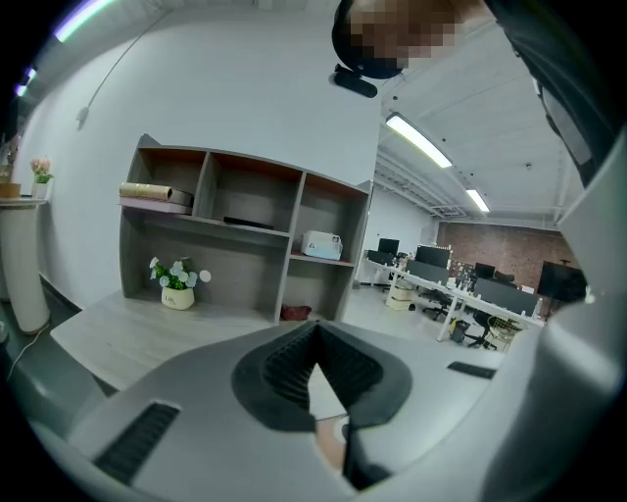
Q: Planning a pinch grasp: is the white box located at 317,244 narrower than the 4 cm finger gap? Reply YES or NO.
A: NO
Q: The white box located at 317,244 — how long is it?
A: 13.8 cm
